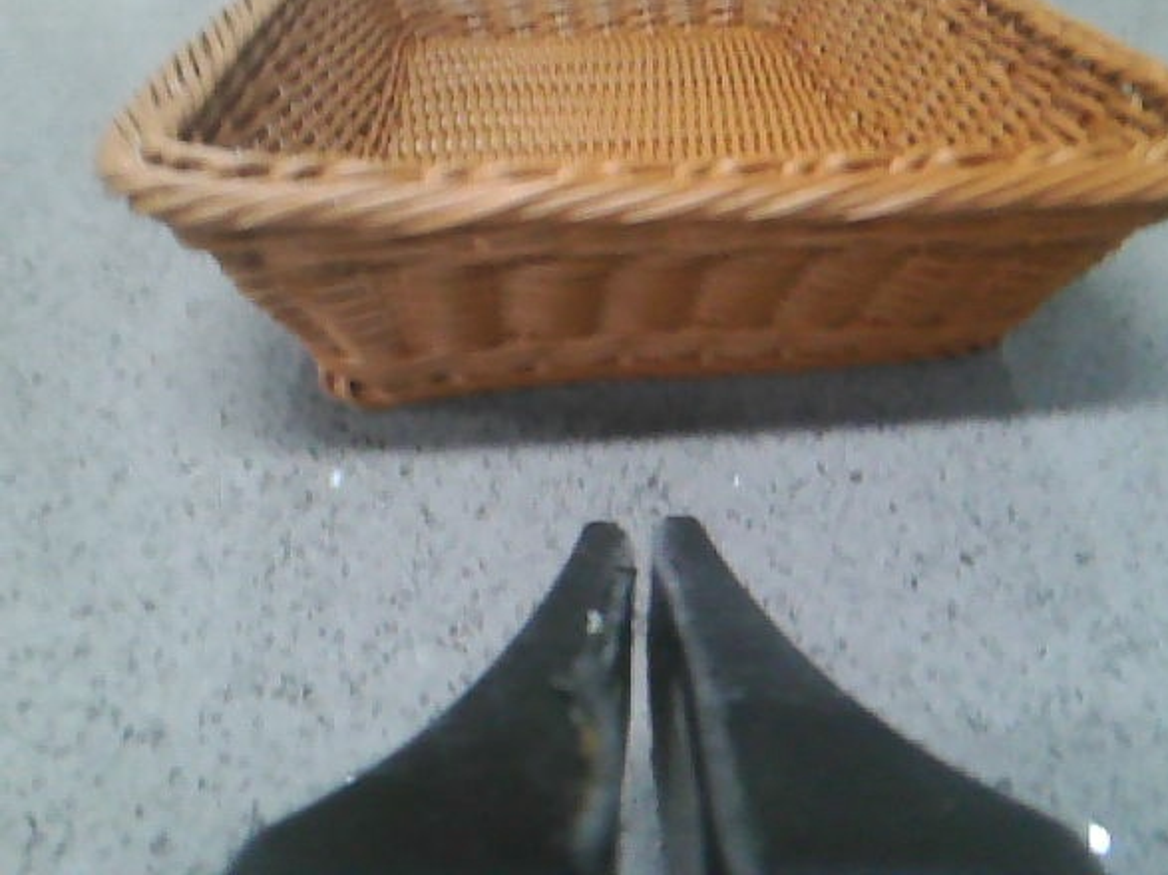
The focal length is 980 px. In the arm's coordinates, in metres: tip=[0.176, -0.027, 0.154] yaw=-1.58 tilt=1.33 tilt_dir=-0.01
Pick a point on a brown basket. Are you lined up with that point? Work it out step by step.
Brown basket: pixel (661, 144)
Spot straight below the gripper: (617, 870)
Offset right in the picture ≈ 0.013 m
Offset up in the picture ≈ 0.267 m
Picture right, in the arm's axes = (cos(yaw), sin(yaw)) = (cos(-1.58), sin(-1.58)) = (-0.009, -1.000)
Picture up, in the arm's axes = (-sin(yaw), cos(yaw)) = (1.000, -0.009)
Move = offset right · picture right + offset up · picture up = 0.013 · (-0.009, -1.000) + 0.267 · (1.000, -0.009) = (0.267, -0.015) m
Target = tip + move = (0.176, -0.027) + (0.267, -0.015) = (0.443, -0.042) m
Distance to move = √(0.267² + (-0.015)²) = 0.267 m
Lined up (within 0.02 m)? 0.267 ≥ 0.02, so no
